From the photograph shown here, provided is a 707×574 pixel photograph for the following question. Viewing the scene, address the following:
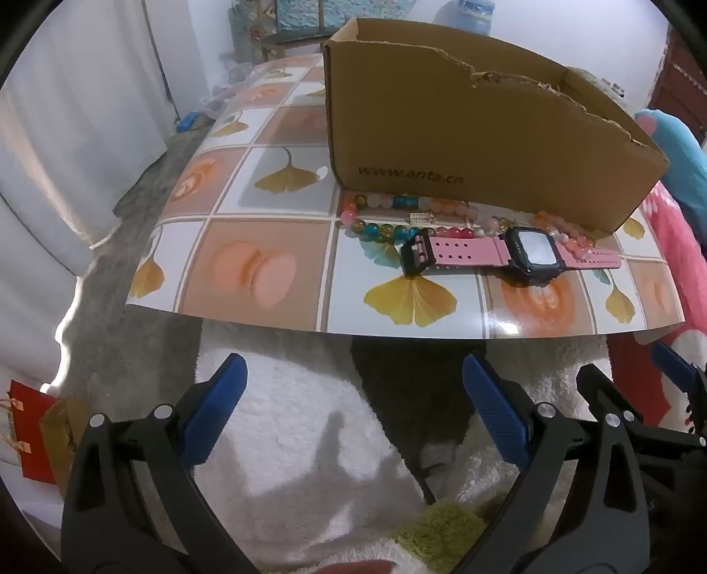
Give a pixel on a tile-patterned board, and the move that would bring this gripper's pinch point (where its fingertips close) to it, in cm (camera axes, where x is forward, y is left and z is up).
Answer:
(265,274), offset (3.9, 5.8, 4.0)

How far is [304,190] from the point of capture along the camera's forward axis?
0.668ft

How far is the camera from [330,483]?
0.186 meters

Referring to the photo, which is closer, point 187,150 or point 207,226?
point 207,226

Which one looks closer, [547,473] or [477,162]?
[547,473]

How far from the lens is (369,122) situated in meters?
0.138

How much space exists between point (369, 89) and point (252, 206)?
124 millimetres

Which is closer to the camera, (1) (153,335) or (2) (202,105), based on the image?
(1) (153,335)

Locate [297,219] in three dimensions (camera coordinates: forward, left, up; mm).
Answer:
(190, 42, 45)

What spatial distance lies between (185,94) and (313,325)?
174.0 centimetres

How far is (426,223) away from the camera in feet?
0.620

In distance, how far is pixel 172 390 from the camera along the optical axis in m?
0.543

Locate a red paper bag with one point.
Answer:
[31, 433]

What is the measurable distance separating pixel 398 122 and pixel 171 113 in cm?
170.5

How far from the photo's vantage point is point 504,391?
78mm

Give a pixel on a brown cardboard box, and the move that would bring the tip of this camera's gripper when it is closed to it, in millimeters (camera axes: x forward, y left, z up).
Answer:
(464, 133), offset (5, -65, 124)

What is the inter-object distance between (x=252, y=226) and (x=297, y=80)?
274 millimetres

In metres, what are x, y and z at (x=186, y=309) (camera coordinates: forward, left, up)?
(0.156, 0.114, -0.019)

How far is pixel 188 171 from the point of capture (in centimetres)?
22.1

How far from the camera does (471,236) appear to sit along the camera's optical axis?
175 millimetres

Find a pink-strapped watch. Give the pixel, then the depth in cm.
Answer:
(508, 254), 16.2 cm
